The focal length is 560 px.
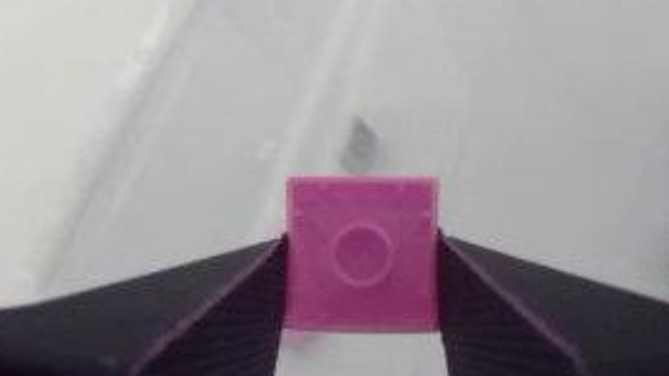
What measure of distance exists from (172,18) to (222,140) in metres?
0.42

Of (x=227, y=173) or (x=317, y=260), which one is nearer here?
(x=317, y=260)

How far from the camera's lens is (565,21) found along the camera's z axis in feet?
1.29

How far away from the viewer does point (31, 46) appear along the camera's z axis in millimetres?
577

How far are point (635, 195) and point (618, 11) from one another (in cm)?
15.7

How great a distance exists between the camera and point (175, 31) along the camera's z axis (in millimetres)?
742

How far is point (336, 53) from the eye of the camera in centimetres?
23.1

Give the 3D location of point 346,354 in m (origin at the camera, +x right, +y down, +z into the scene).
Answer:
(0.007, 0.109, 0.357)

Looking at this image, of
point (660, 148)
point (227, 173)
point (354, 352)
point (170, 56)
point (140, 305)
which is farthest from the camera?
point (170, 56)

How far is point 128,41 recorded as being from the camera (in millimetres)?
686

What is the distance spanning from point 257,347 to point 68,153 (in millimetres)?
624

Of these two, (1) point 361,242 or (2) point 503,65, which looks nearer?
(1) point 361,242

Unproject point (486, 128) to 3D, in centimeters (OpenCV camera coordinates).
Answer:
(10.8, -4.1, 38.8)

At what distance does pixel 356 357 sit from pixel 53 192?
44.6cm

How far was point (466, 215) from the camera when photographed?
36.2 centimetres

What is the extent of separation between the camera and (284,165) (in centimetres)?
21.0

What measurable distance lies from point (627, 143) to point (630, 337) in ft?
1.03

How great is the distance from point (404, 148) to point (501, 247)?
118 millimetres

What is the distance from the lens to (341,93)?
0.748ft

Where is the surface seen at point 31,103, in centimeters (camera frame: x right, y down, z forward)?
(-35.4, -8.7, 58.5)

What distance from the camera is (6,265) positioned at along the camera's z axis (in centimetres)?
56.7

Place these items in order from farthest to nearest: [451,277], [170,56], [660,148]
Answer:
[170,56] > [660,148] > [451,277]

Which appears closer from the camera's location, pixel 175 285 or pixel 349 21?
pixel 175 285
